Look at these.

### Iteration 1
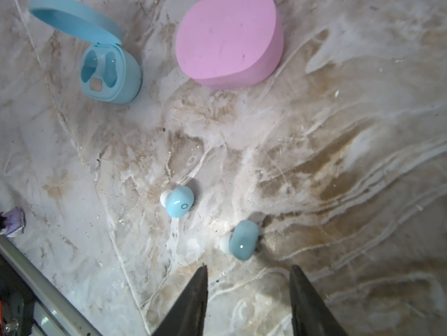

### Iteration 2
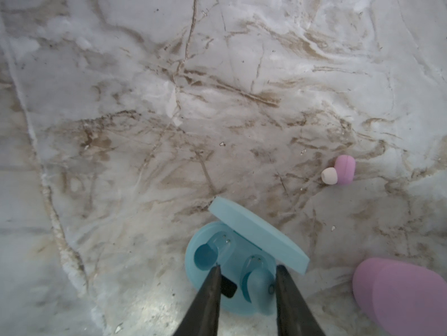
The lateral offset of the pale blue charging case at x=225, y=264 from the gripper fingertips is 0.5 inches left.
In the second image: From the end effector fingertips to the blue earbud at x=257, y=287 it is 0.4 inches.
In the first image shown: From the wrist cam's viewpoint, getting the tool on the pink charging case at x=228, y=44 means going up.
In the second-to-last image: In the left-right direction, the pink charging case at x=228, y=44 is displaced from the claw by 0.3 inches left.
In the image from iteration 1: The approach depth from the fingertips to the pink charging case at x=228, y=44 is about 1.8 inches.
